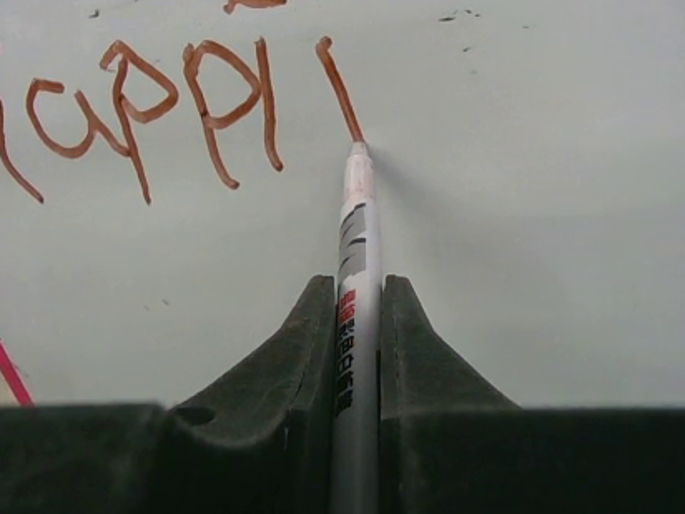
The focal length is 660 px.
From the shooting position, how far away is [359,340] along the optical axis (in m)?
0.109

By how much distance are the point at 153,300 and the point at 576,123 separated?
152 mm

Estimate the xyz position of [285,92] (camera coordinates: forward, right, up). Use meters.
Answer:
(0.186, -0.016, 0.047)

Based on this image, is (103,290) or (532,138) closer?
(532,138)

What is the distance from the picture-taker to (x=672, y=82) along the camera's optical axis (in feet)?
0.531

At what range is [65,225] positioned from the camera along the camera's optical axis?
0.226m

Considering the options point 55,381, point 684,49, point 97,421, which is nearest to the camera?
point 97,421

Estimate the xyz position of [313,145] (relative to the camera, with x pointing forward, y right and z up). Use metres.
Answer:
(0.192, -0.008, 0.033)

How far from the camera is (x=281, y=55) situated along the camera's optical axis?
0.594ft

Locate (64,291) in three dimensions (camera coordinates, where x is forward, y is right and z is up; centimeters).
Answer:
(23.9, -9.8, -1.2)

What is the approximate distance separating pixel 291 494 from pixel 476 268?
154 mm

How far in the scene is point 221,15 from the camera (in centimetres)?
18.1

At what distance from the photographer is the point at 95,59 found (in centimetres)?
19.3

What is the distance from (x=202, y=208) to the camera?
214mm

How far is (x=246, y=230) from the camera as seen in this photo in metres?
0.214

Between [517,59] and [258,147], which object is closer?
[517,59]

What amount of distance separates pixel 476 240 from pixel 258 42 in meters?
0.086

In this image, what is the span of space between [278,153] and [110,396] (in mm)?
124

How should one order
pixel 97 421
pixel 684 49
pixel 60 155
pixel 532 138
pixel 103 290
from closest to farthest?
1. pixel 97 421
2. pixel 684 49
3. pixel 532 138
4. pixel 60 155
5. pixel 103 290

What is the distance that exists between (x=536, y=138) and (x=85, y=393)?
0.627 feet

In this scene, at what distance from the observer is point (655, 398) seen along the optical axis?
0.693 feet

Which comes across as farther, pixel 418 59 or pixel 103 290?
pixel 103 290
